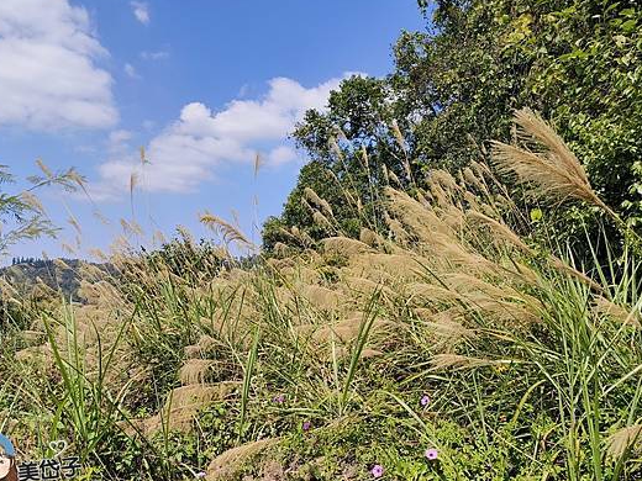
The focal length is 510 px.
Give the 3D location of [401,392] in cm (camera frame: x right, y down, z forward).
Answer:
(38, 71, 237)

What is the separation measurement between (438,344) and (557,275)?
66 cm

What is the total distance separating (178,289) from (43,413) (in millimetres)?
1228

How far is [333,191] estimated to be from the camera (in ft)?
19.6

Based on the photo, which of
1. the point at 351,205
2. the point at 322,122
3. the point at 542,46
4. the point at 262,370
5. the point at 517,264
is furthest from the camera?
the point at 322,122

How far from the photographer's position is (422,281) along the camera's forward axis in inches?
103

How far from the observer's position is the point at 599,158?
3.53 m

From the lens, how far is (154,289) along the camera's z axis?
3609 millimetres

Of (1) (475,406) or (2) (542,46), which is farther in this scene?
(2) (542,46)

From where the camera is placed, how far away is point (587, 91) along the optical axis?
4.13 m

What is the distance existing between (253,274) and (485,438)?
1874 millimetres

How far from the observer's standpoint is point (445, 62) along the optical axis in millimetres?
11032

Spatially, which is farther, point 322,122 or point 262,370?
point 322,122

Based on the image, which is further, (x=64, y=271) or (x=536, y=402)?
(x=64, y=271)

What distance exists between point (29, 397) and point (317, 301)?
1.56 meters

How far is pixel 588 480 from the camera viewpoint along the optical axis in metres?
1.64

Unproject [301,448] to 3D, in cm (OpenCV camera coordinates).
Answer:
(-8, 88, 214)

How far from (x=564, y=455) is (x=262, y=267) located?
2.06 metres

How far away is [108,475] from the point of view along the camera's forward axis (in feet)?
7.15

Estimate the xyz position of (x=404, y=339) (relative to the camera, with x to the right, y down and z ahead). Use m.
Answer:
(0.43, 0.52, 2.65)

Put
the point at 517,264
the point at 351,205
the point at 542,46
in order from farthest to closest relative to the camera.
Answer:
the point at 542,46 > the point at 351,205 > the point at 517,264

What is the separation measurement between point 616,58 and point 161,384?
376cm

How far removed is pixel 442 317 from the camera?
2222 mm
